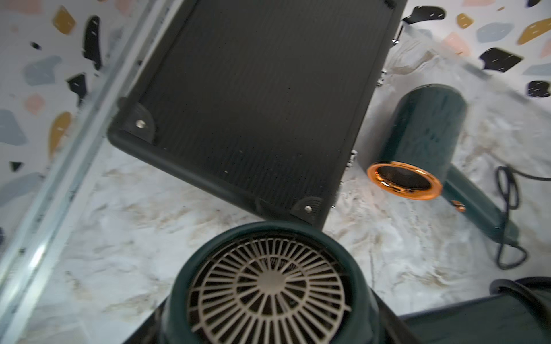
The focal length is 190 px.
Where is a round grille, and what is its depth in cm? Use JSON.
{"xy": [268, 291], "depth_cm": 7.1}
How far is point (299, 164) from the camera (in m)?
0.180
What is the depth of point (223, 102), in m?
0.172
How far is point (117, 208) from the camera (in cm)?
20.5
